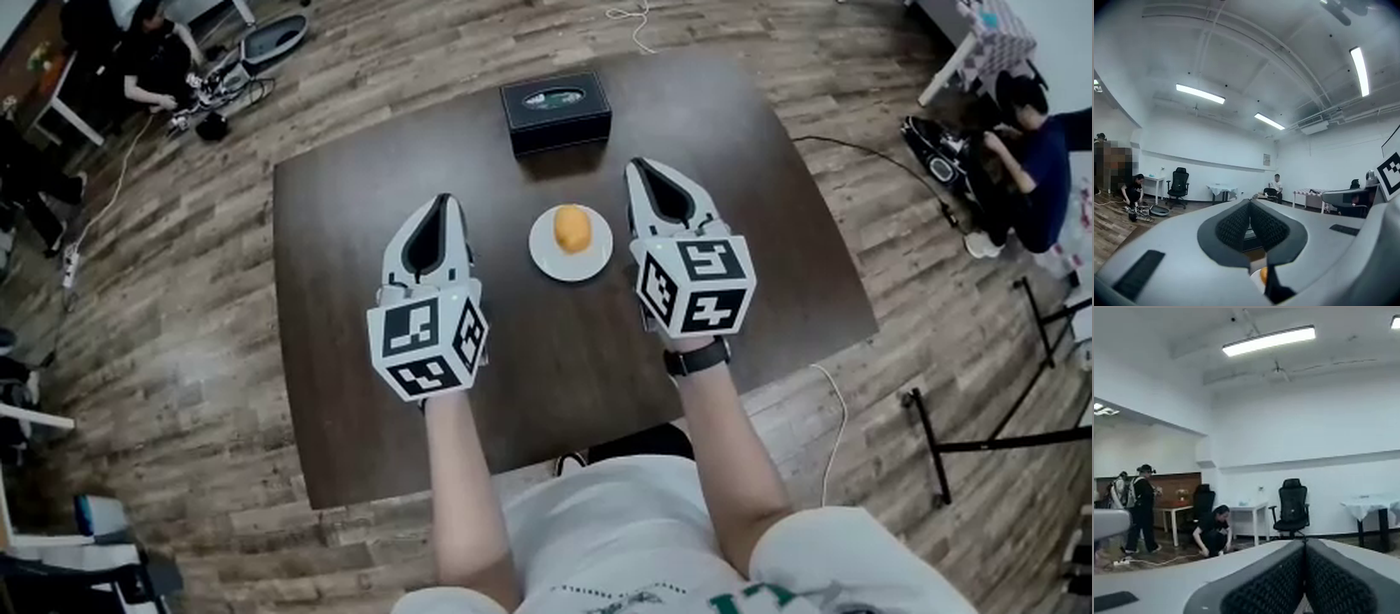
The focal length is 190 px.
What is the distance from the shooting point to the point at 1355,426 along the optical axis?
118.60 inches

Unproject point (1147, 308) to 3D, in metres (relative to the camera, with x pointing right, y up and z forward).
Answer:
(-1.630, 2.153, 2.340)

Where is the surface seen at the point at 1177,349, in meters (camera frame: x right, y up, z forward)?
(-1.348, 1.940, 3.205)

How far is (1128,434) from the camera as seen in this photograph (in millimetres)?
5998

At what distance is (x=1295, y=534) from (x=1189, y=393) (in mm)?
3347

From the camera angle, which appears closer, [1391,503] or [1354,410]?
[1391,503]

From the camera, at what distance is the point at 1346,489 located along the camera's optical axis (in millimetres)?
3073

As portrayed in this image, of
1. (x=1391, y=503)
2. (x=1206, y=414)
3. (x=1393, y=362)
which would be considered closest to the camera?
(x=1391, y=503)

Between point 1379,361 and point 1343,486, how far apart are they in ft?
8.01

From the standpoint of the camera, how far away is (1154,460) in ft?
17.35

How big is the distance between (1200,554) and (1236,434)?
7.917 feet

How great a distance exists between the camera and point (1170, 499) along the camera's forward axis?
4886 millimetres

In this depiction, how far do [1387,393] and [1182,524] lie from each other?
4.94 meters

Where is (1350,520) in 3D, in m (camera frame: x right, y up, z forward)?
(1.790, -1.118, 3.004)

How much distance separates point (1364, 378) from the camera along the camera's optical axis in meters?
2.95

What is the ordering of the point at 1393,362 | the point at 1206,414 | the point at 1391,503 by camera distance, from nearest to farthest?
the point at 1391,503
the point at 1393,362
the point at 1206,414

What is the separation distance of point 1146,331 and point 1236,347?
5.306 feet

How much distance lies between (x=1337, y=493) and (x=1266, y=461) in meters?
1.50

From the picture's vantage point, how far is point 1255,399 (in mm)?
3982

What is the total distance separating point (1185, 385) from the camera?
3556 mm

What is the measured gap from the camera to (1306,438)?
3430mm

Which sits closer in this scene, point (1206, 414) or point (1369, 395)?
point (1369, 395)

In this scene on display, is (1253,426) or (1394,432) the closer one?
(1394,432)
